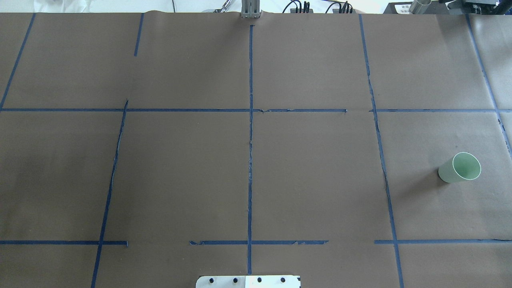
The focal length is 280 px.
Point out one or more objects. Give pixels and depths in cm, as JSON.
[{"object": "aluminium frame post", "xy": [250, 9], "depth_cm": 99.0}, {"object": "silver metal cylinder", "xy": [417, 7], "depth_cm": 107.7}]
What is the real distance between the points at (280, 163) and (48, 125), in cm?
73.4
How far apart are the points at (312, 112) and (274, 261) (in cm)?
46.6
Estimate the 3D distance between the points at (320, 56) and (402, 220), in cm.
58.9
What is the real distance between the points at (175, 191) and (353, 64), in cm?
72.7
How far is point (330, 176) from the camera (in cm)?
82.3
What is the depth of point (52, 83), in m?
0.930
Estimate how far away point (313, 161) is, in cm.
84.1
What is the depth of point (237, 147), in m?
0.855
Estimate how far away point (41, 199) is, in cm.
79.2
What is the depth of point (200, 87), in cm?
92.8
